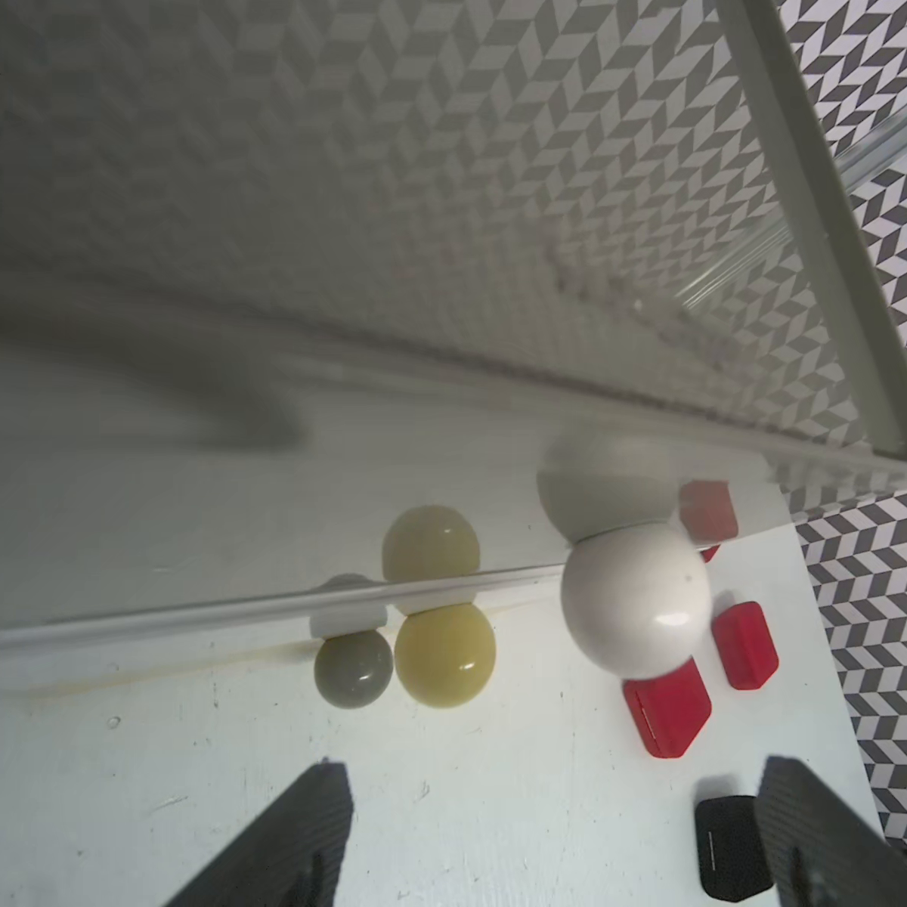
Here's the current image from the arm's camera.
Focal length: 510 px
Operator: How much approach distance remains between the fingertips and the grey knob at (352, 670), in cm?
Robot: Around 8.3 cm to go.
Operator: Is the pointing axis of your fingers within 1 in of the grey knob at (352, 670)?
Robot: no
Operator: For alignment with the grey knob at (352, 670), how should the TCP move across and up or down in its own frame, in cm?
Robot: Move the gripper 6.8 cm to the left and 6.1 cm down.
